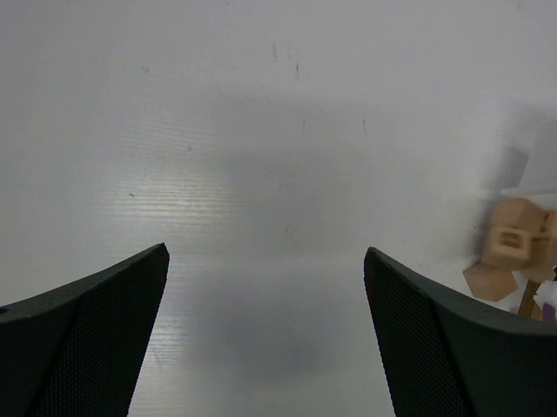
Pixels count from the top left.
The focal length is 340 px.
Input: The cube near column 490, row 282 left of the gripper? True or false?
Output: False.
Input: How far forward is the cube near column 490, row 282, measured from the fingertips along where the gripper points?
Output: 8.1 centimeters.
